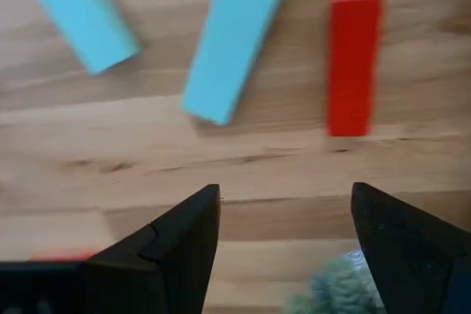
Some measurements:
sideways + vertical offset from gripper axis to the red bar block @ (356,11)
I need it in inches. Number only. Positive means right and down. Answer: (1.6, -2.5)
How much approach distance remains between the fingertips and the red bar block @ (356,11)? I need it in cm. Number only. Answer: 8.1
